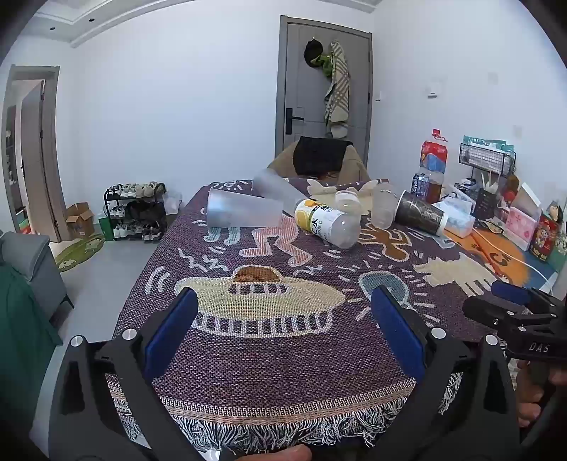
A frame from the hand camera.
distance from camera to the frosted tumbler at (245,213)? -> In this image, the depth of the frosted tumbler at (245,213) is roughly 0.437 meters.
How far does the spot at pixel (450,284) sit from the spot at pixel (268,115)? -> The spot at pixel (450,284) lies at a distance from the spot at pixel (268,115) of about 1.803 meters.
Give the pixel coordinates of the yellow-labelled bottle. -> (328,222)
